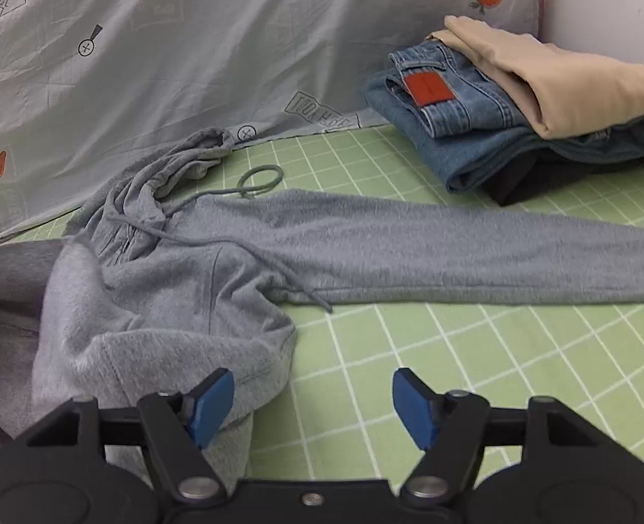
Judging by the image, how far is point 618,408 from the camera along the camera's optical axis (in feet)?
0.644

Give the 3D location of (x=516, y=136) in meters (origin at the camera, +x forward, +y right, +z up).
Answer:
(0.334, 0.188, 0.123)

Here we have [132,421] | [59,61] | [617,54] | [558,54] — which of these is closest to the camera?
[132,421]

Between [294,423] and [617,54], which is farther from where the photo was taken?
[617,54]

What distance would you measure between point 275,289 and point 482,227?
201mm

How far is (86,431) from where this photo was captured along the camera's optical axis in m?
0.067

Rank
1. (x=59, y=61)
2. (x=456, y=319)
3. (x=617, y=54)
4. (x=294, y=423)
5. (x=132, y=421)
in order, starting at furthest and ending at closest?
(x=59, y=61) → (x=617, y=54) → (x=456, y=319) → (x=294, y=423) → (x=132, y=421)

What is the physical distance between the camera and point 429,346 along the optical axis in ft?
0.879

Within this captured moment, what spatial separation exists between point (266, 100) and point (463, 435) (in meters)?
0.574

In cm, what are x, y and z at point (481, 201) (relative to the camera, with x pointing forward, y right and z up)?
(38.5, 16.7, 6.4)

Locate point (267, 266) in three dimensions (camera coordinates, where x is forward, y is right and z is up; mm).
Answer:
(330, -46, -4)

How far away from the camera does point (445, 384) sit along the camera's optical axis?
0.797ft

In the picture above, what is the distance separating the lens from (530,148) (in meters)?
0.341

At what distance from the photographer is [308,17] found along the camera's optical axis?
46.7 centimetres

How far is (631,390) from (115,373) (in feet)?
1.035

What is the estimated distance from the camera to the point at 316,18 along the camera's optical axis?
469mm

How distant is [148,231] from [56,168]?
33.4cm

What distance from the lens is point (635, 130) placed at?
344mm

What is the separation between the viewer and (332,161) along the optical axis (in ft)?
1.639

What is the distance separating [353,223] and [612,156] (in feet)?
1.065

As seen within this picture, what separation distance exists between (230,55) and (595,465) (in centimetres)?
59.0

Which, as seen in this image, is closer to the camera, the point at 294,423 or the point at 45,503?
the point at 45,503

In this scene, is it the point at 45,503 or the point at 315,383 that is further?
the point at 315,383
